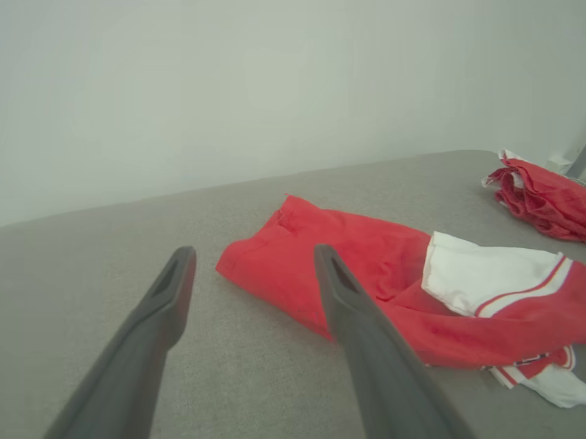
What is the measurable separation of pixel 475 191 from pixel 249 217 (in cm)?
37.8

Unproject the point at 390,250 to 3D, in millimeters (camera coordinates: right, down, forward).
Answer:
(108, 35, 352)

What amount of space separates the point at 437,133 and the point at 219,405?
0.83m

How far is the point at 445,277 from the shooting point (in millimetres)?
281

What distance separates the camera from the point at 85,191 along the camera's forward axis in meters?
0.57

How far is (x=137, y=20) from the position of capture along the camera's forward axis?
47.0 cm

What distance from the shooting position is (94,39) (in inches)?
18.01

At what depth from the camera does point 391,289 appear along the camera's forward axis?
1.018ft

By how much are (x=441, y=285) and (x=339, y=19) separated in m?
0.55

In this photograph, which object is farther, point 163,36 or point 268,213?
point 163,36

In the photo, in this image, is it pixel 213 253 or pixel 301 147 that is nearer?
pixel 213 253

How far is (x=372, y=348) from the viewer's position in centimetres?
6.8

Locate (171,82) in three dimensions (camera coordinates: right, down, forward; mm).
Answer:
(-219, -248, 534)

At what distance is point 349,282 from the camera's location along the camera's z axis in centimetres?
8.8

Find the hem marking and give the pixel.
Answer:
[534,360]

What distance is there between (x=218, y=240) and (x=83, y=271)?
157mm

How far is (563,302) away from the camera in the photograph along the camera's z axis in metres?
0.27
